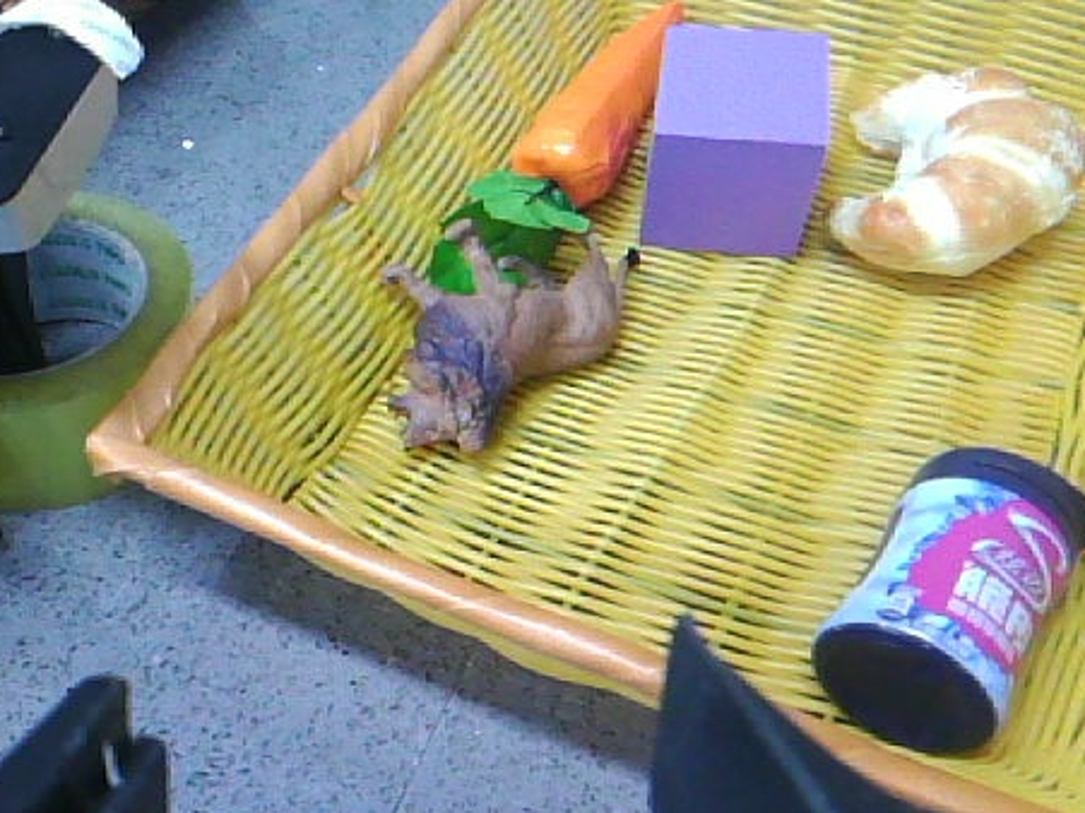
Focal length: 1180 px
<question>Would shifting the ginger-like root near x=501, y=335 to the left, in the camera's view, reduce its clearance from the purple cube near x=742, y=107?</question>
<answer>no</answer>
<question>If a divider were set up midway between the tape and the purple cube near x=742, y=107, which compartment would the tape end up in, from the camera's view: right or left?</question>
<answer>left</answer>
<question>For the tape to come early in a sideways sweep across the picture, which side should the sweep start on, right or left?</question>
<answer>left</answer>
